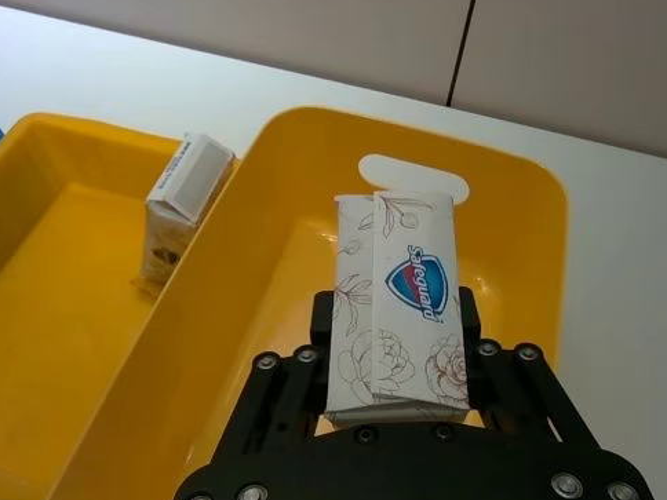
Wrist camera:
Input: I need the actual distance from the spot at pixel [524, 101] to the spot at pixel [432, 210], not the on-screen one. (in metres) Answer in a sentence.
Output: As the crow flies, the spot at pixel [524, 101] to the spot at pixel [432, 210] is 0.39 m.
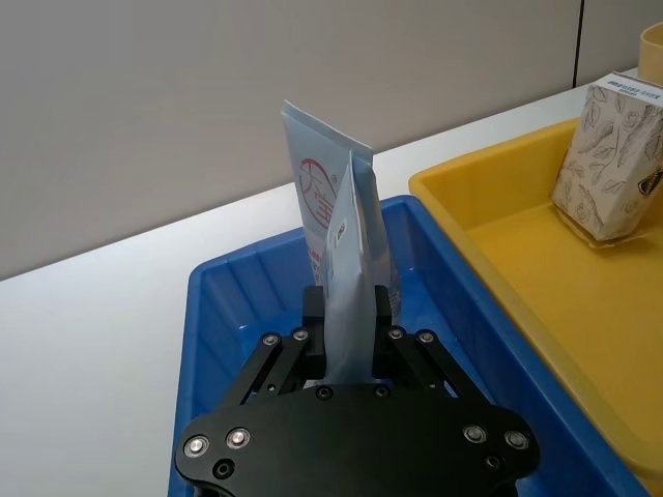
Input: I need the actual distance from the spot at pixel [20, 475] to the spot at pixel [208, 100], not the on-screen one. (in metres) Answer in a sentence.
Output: As the crow flies, the spot at pixel [20, 475] to the spot at pixel [208, 100] is 0.36 m.
